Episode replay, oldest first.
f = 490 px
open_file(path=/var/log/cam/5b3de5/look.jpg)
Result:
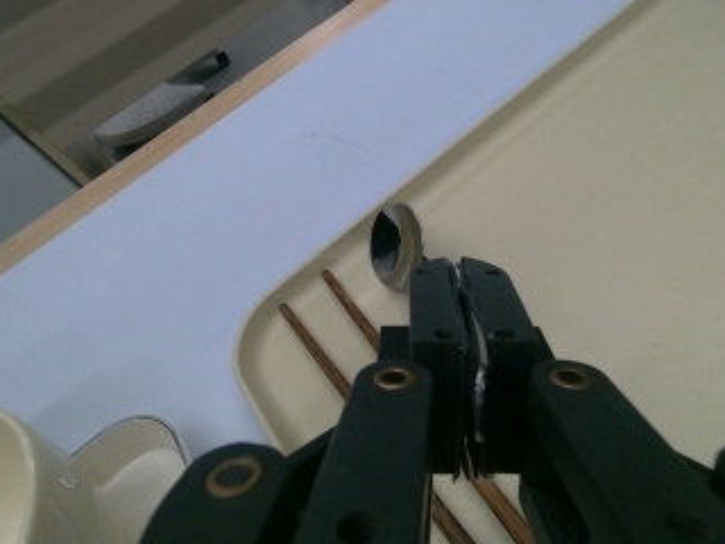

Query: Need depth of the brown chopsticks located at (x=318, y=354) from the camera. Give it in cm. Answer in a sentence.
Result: Measured from the camera, the brown chopsticks located at (x=318, y=354) are 20.8 centimeters away.
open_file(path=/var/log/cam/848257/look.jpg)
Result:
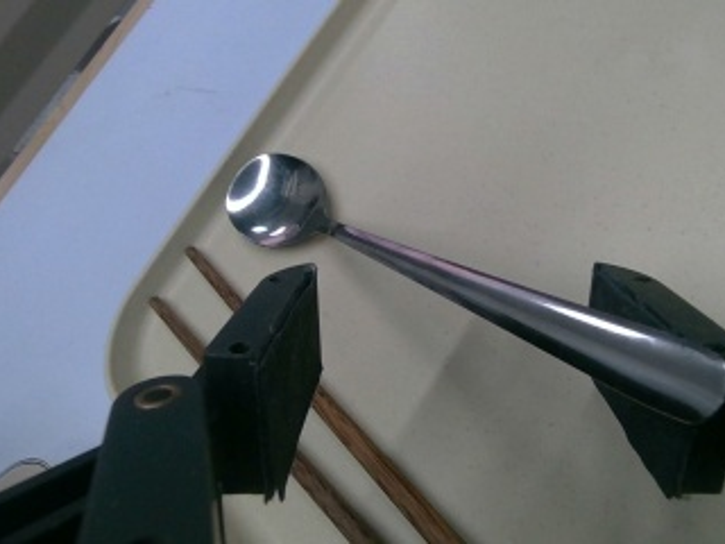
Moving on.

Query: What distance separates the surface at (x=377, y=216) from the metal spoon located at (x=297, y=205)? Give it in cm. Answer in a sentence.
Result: The distance of the surface at (x=377, y=216) from the metal spoon located at (x=297, y=205) is about 3.1 centimeters.
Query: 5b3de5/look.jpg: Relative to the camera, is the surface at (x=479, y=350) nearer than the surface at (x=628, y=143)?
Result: Yep
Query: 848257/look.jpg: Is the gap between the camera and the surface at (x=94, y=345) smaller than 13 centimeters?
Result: Nope
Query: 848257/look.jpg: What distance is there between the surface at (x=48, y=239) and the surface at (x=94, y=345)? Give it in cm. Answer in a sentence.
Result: The 3D distance between the surface at (x=48, y=239) and the surface at (x=94, y=345) comes to 9.9 centimeters.
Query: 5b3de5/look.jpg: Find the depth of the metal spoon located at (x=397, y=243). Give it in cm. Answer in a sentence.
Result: The camera's distance to the metal spoon located at (x=397, y=243) comes out to 19.6 centimeters.
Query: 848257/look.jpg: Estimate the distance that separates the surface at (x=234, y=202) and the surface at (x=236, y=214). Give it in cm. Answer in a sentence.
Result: Taking depth into account, the surface at (x=234, y=202) and the surface at (x=236, y=214) are 0.5 centimeters apart.
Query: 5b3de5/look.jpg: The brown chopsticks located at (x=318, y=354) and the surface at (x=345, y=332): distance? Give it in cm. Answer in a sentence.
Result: Taking depth into account, the brown chopsticks located at (x=318, y=354) and the surface at (x=345, y=332) are 1.6 centimeters apart.
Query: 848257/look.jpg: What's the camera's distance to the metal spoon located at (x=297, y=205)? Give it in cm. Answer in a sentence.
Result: The image puts the metal spoon located at (x=297, y=205) at a depth of 18.2 centimeters.
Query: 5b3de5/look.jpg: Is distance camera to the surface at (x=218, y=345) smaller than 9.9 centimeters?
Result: Nope
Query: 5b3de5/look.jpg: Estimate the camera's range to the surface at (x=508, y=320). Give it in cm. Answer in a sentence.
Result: The surface at (x=508, y=320) has a depth from the camera of 8.4 centimeters.
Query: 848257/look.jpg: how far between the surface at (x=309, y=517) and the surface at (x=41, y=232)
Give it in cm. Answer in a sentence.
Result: From the surface at (x=309, y=517) to the surface at (x=41, y=232) it is 25.3 centimeters.
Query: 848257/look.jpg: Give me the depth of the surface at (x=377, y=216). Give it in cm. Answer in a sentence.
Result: Looking through the camera, the surface at (x=377, y=216) is about 17.1 centimeters away.
